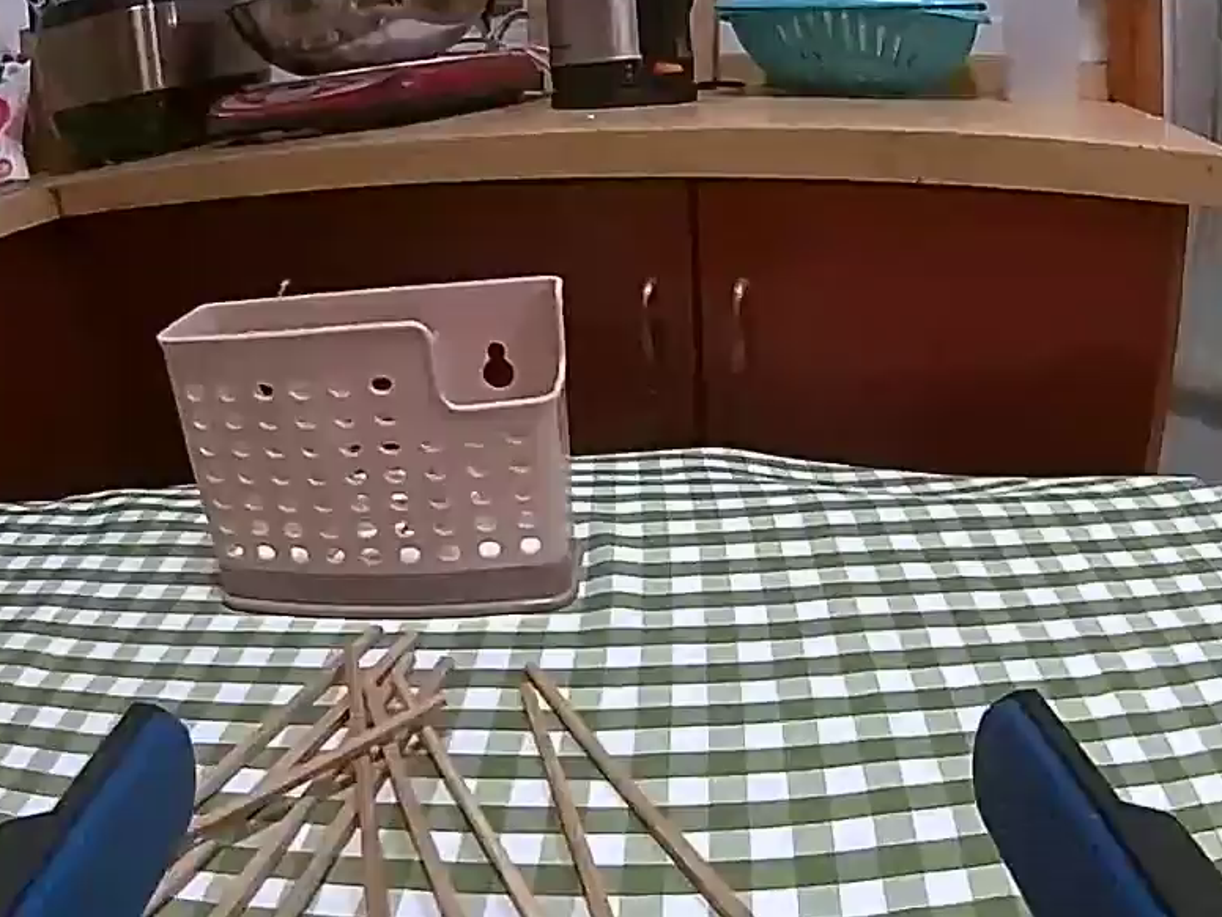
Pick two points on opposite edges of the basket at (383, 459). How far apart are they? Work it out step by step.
True span ≈ 15.4 cm
Edges: (358, 292), (380, 611)
Span in the image = √((380 − 358)² + (611 − 292)²) = 320 px
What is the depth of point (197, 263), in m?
0.911
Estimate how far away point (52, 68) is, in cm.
100.4
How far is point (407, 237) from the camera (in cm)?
80.9
